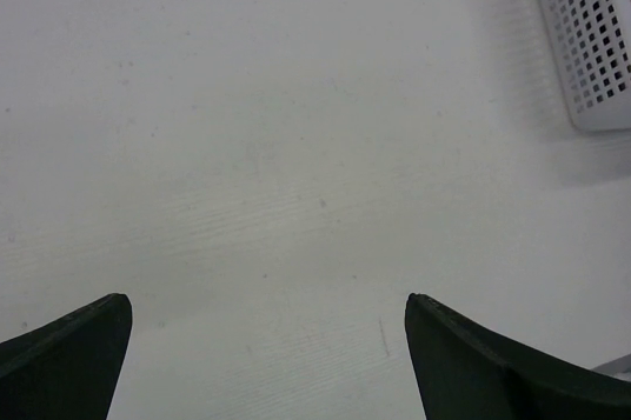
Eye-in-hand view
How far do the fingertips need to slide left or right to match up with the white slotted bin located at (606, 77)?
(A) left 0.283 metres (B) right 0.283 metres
B
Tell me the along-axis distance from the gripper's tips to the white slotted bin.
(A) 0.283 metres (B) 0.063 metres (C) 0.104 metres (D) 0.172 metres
A
